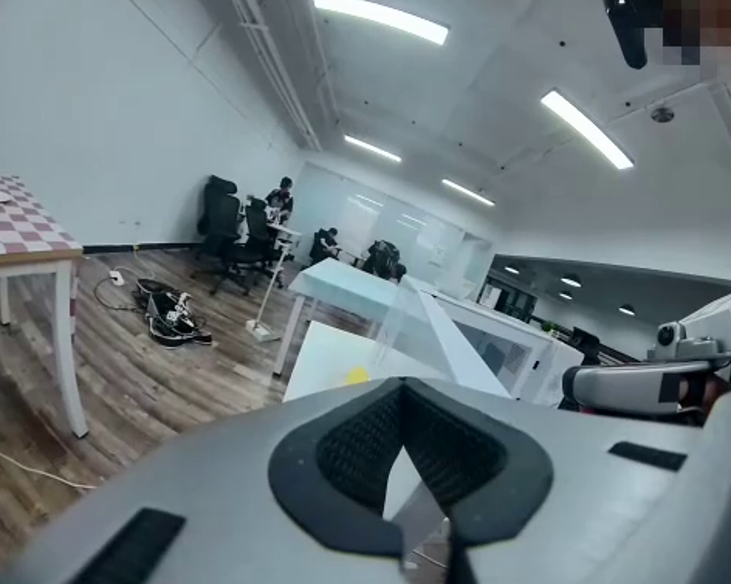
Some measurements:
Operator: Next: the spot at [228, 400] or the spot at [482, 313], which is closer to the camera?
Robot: The spot at [482, 313]
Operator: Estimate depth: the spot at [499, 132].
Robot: Approx. 10.3 feet
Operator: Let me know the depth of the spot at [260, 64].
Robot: Approx. 8.0 feet
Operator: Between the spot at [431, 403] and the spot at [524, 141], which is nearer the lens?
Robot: The spot at [431, 403]
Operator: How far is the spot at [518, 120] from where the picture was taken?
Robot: Approx. 8.5 feet
